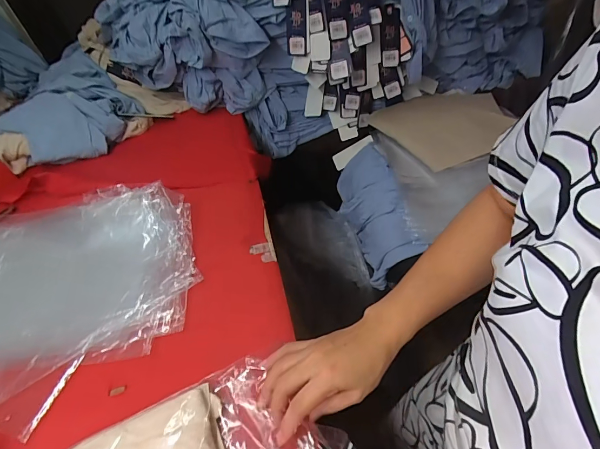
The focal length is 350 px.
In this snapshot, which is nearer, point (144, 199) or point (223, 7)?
point (144, 199)

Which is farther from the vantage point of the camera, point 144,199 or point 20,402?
point 144,199

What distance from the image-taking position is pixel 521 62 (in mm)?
876

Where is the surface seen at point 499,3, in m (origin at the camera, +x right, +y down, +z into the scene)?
(0.422, -0.468, 0.750)

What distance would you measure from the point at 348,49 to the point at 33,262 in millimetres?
682

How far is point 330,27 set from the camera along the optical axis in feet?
2.26

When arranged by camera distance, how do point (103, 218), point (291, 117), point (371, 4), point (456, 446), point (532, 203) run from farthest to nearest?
point (291, 117) → point (371, 4) → point (103, 218) → point (456, 446) → point (532, 203)

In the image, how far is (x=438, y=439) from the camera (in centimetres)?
45.4

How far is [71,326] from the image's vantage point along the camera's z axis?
482mm

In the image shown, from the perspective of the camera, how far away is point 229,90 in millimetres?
828

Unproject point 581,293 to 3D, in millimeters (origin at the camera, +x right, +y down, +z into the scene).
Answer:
(151, 37, 191)

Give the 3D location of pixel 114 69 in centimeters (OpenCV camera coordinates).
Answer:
(-47.0, -39.2, 89.9)

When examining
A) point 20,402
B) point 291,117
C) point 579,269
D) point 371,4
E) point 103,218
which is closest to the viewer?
point 579,269

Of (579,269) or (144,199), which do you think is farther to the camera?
(144,199)

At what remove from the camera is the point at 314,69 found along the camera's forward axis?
775mm

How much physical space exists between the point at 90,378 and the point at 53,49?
117.7cm

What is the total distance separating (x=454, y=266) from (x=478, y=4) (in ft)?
2.19

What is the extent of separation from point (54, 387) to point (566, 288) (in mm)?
514

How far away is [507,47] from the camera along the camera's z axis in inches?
33.43

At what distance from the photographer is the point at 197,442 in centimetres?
34.8

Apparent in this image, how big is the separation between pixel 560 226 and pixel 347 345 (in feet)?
0.70

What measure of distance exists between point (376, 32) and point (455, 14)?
19.1 cm

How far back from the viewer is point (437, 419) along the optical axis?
454 mm
